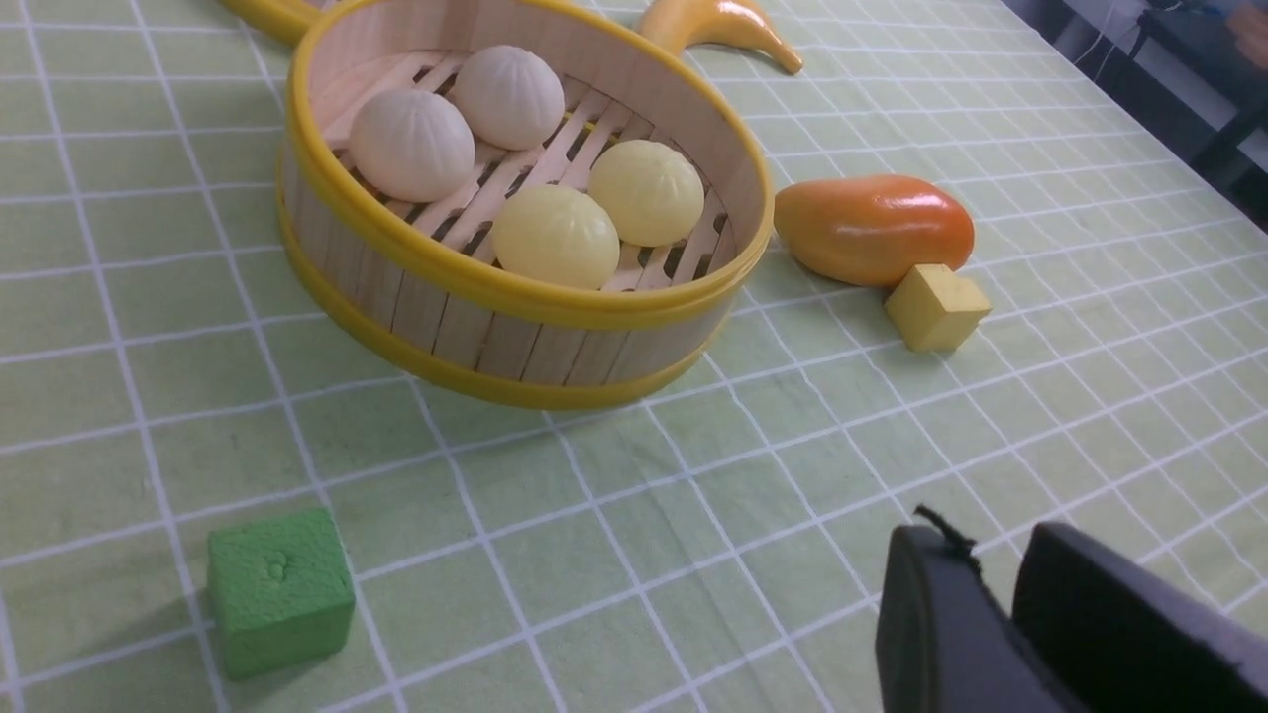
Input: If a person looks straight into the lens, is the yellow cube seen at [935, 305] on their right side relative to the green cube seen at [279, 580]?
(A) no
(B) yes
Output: A
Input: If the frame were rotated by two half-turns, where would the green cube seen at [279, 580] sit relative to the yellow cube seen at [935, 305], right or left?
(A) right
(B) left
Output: B
